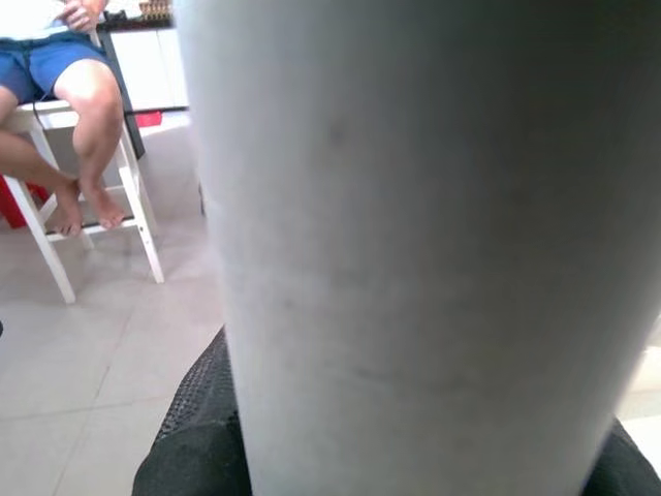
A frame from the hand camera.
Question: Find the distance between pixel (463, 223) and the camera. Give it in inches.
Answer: About 1.9 inches.

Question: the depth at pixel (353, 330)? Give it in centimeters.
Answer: About 5.4 centimeters.

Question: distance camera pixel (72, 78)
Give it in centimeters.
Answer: About 110.2 centimeters.

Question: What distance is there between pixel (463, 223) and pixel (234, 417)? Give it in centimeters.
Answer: About 4.8 centimeters.

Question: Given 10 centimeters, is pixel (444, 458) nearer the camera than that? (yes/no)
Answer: Yes.

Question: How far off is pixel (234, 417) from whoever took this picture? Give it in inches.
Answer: About 2.7 inches.

